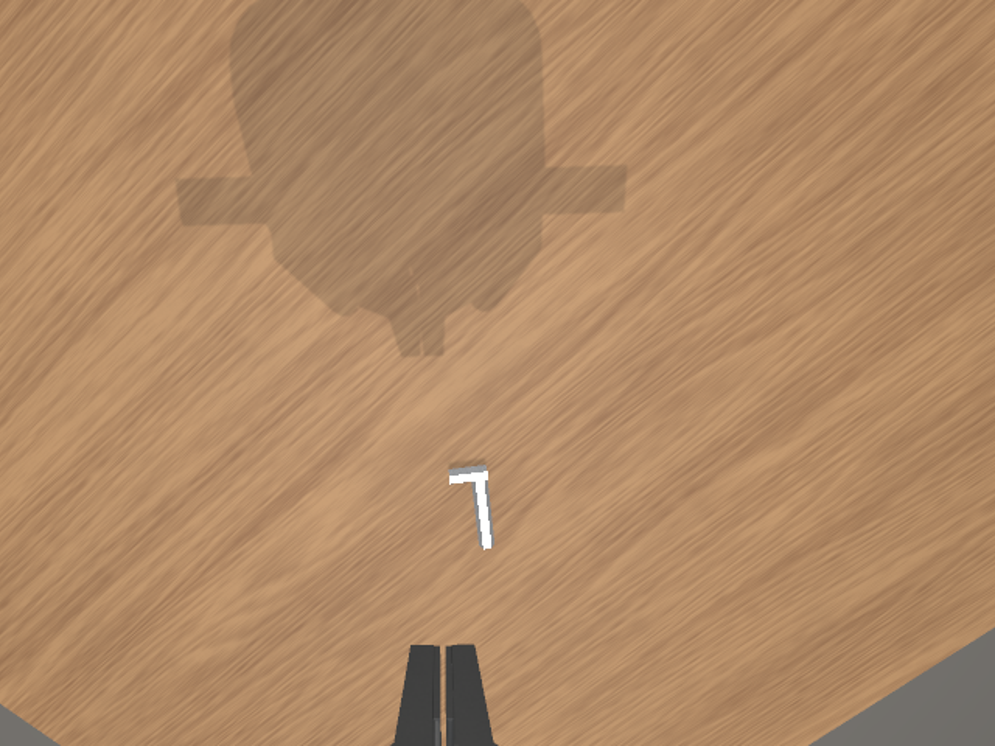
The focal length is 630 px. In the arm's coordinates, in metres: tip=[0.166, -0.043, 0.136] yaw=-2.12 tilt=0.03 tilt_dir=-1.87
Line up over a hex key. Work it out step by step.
Hex key: at (479, 498)
Going straight down, the gripper lands at: (433, 472)
Error right in the picture ≈ 0.016 m
Error up in the picture ≈ -0.008 m
Picture right, in the arm's axes = (cos(yaw), sin(yaw)) = (cos(-2.12), sin(-2.12)) = (-0.522, -0.853)
Picture up, in the arm's axes = (-sin(yaw), cos(yaw)) = (0.853, -0.522)
Move = error right · picture right + error up · picture up = 0.016 · (-0.522, -0.853) + (-0.008) · (0.853, -0.522) = (-0.015, -0.009) m
New position = tip + move = (0.166, -0.043) + (-0.015, -0.009) = (0.151, -0.052) m
Length of the move = √((-0.015)² + (-0.009)²) = 0.017 m
Lined up before moving (within 0.02 m)? 0.017 < 0.02, so yes
